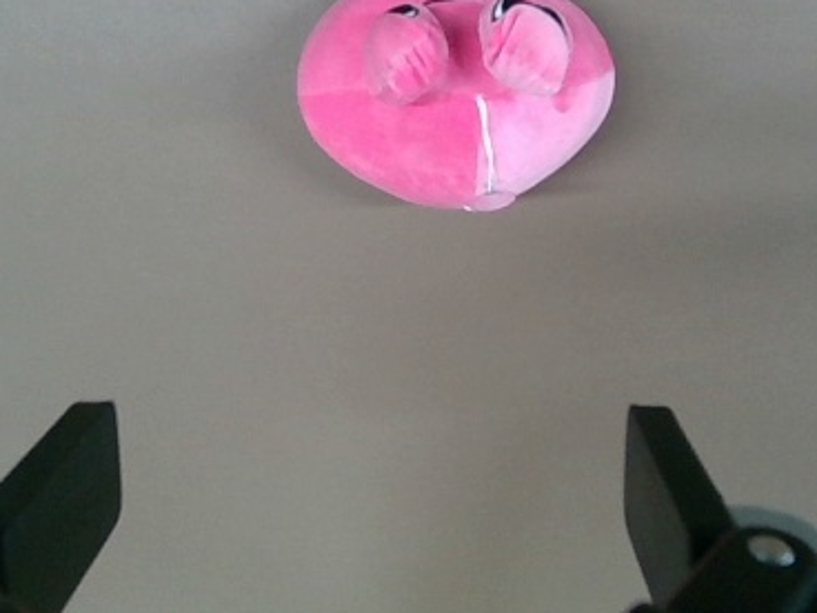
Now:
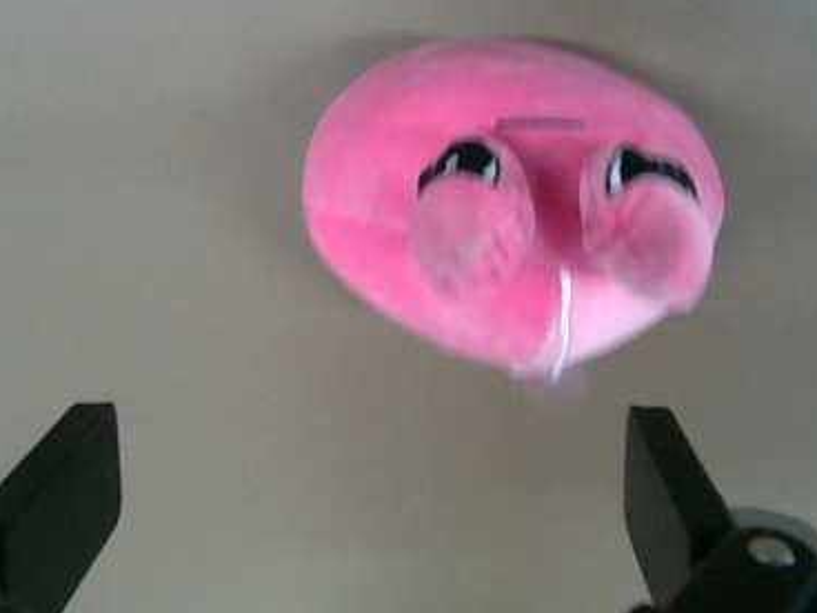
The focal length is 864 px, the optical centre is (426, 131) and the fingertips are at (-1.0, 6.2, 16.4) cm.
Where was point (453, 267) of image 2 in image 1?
[387, 75]
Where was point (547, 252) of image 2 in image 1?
[463, 82]
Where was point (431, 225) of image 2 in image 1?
[374, 52]
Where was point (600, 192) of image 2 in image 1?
[489, 23]
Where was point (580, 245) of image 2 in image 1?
[482, 66]
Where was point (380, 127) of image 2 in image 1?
[344, 21]
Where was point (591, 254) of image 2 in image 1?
[489, 68]
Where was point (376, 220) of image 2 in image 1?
[346, 87]
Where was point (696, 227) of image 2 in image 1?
[555, 36]
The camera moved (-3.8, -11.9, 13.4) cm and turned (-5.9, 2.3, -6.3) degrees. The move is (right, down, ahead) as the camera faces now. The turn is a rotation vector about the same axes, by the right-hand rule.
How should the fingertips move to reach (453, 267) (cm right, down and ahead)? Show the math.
In image 1: (387, 75)
Lens distortion: small
Corrected for the turn = (387, 75) rotated by (5.9, -2.3, 6.3) degrees = (363, -21)
Parallax in y = -21 - 267 = -288 px
Pixels from centre = -21 - 131 = -152 px
Depth = (focal length * move down - pixels from centre * move ahead) / parallax = (864 * (-11.9) - (-152) * 13.4) / (-288) = (-10281.6 - (-2036.8)) / (-288) = -8244.8 / (-288) = 28.6 cm
Right of the camera = (x - centre x) * depth / focal length = (453 - 426) * 28.6 / 864 = 0.9 cm
Down from the camera = (y - centre y) * depth / focal length = (267 - 131) * 28.6 / 864 = 4.5 cm
From the fingertips = (right, down, depth) - fingertips = (0.9, 4.5, 28.6) - (-1.0, 6.2, 16.4) = (1.9, -1.7, 12.2) cm
If I closed now, would that point be between the fingertips? no
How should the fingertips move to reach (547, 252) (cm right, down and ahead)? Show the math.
In image 1: (463, 82)
Lens distortion: small
Corrected for the turn = (463, 82) rotated by (5.9, -2.3, 6.3) degrees = (439, -5)
Parallax in y = -5 - 252 = -257 px
Pixels from centre = -5 - 131 = -136 px
Depth = (focal length * move down - pixels from centre * move ahead) / parallax = (864 * (-11.9) - (-136) * 13.4) / (-257) = (-10281.6 - (-1822.4)) / (-257) = -8459.2 / (-257) = 32.9 cm
Right of the camera = (x - centre x) * depth / focal length = (547 - 426) * 32.9 / 864 = 4.6 cm
Down from the camera = (y - centre y) * depth / focal length = (252 - 131) * 32.9 / 864 = 4.6 cm
From the fingertips = (right, down, depth) - fingertips = (4.6, 4.6, 32.9) - (-1.0, 6.2, 16.4) = (5.6, -1.6, 16.5) cm
If I closed now, would that point be between the fingertips? no
